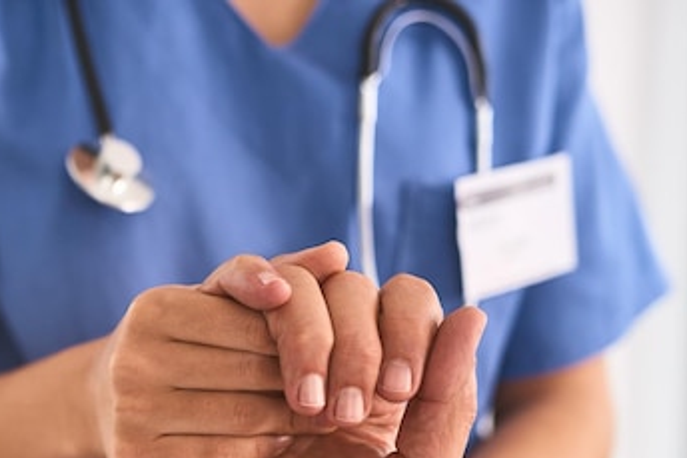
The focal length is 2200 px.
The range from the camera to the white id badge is 4 feet.
